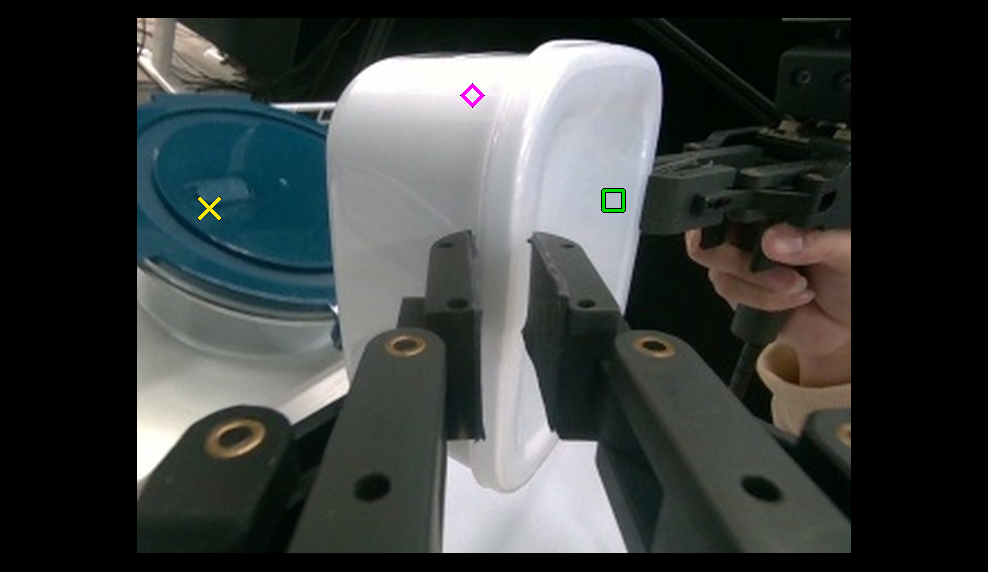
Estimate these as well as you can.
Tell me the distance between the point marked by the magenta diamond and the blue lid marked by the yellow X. roughly 5.4 inches
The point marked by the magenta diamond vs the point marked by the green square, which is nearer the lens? the point marked by the magenta diamond
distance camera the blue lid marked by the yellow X roughly 7.8 inches
